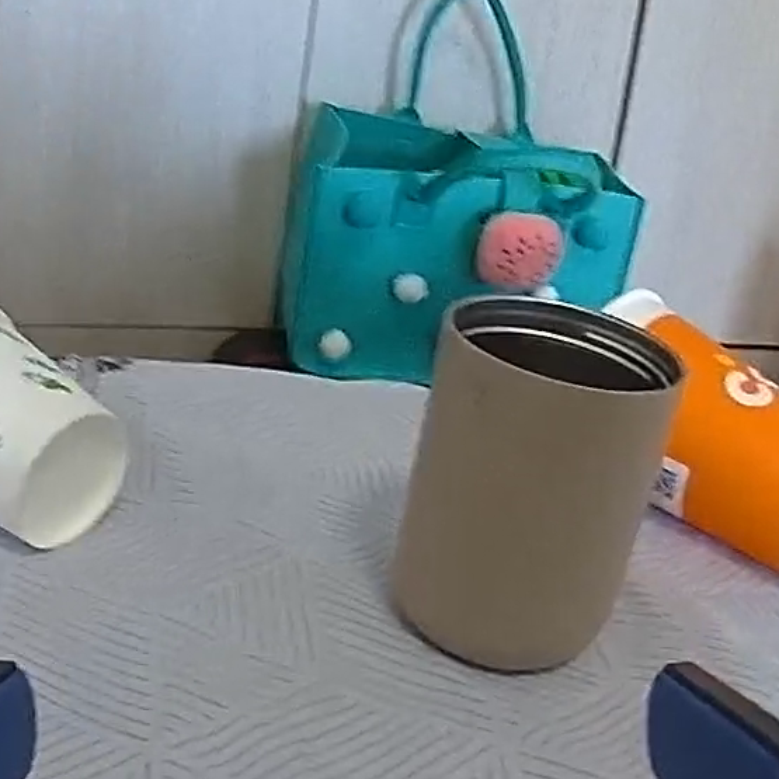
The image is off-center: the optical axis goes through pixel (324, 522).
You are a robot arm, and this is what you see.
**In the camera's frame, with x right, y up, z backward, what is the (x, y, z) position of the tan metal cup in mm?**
61, 7, -283

